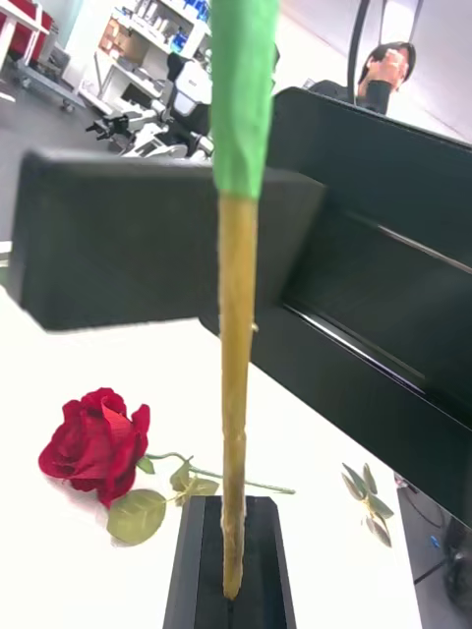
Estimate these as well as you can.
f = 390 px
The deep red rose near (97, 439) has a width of 7.1 cm.
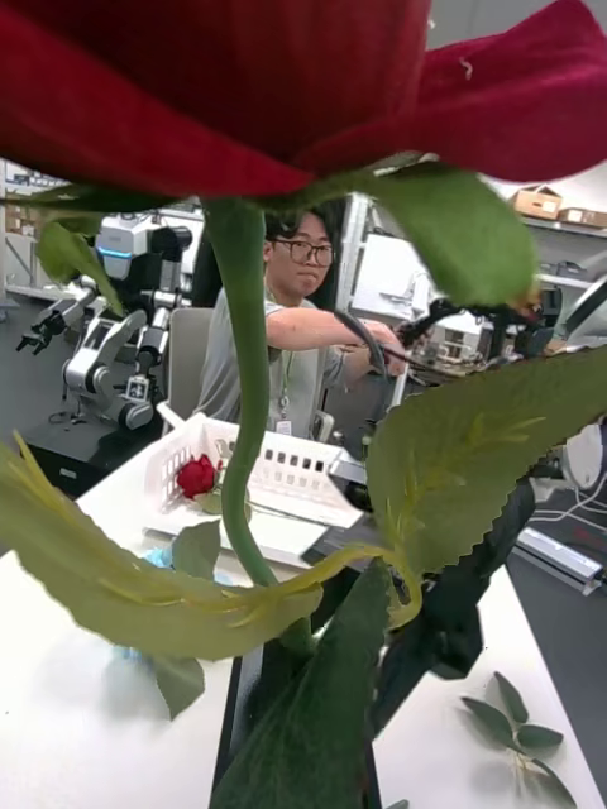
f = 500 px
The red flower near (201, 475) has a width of 6.5 cm.
